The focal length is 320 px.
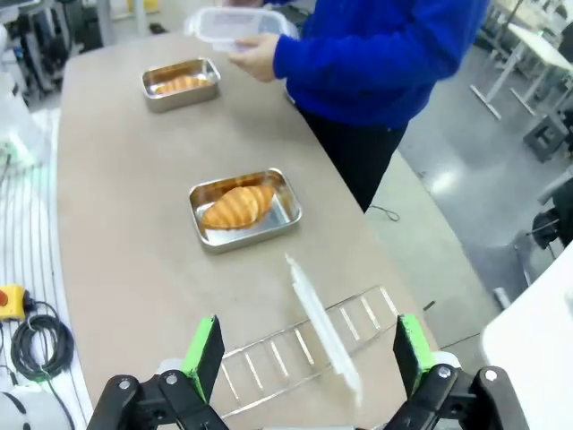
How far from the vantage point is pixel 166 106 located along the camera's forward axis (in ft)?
2.295

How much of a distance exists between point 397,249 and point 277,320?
51.04 inches

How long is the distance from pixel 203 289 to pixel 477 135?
2.635 meters

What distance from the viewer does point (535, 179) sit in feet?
7.235

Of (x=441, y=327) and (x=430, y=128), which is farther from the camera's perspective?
(x=430, y=128)

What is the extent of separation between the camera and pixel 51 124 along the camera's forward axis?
80.4 centimetres

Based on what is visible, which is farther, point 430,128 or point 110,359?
point 430,128

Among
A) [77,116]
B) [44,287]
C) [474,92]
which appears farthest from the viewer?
[474,92]

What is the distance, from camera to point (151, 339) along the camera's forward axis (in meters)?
0.471

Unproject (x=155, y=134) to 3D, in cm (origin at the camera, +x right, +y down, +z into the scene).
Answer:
(-29.8, -20.0, 67.5)

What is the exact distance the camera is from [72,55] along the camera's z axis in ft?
5.855

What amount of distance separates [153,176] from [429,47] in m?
0.570

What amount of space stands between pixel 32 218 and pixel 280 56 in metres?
0.726

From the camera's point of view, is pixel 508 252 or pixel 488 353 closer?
pixel 488 353

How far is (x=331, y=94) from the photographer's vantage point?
66.9 centimetres

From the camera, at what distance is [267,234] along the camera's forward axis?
1.872ft

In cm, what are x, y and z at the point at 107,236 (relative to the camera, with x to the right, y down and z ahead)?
(-33.5, 2.6, 54.2)

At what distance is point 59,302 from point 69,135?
1.290ft

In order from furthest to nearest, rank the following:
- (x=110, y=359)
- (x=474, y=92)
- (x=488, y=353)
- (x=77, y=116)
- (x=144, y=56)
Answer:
(x=474, y=92) → (x=144, y=56) → (x=77, y=116) → (x=488, y=353) → (x=110, y=359)

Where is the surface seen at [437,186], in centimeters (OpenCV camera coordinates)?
(98.0, -23.8, 195.2)

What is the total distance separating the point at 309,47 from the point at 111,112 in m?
0.509

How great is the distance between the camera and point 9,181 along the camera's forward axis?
693 millimetres

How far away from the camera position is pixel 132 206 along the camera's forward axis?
22.90 inches
